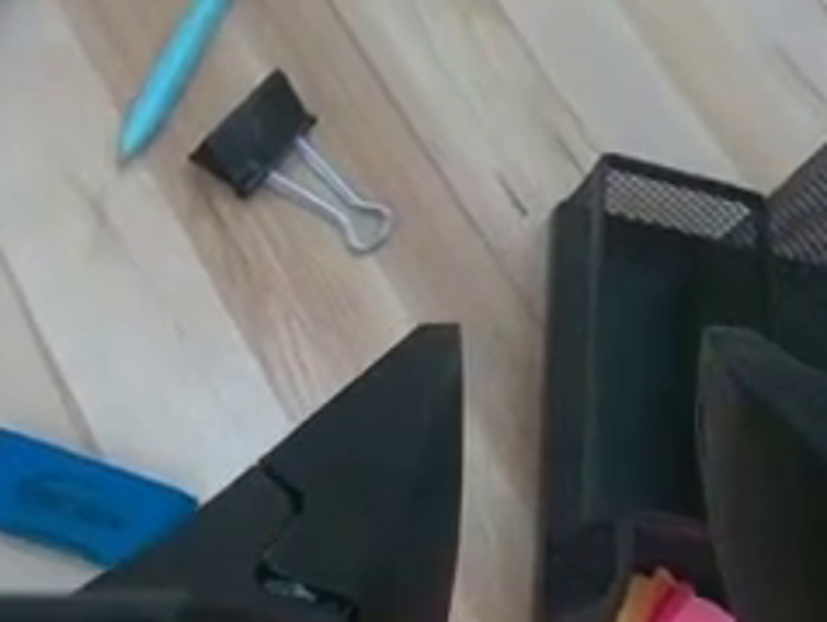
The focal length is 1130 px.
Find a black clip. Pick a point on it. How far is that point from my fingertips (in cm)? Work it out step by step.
Where the fingertips would meet: pixel (586, 366), depth ≈ 10.9 cm
Black clip: pixel (244, 151), depth ≈ 31.2 cm
Ahead = object depth - fingertip depth = 31.2 - 10.9 = 20.3 cm
Right of the fingertips ≈ -7.4 cm
Down from the fingertips ≈ -2.5 cm
Distance = √(ahead² + right² + down²) = √(20.3² + (-7.4)² + (-2.5)²) = 21.8 cm
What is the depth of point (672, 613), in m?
0.274
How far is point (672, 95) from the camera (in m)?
0.384
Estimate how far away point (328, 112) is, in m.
0.335
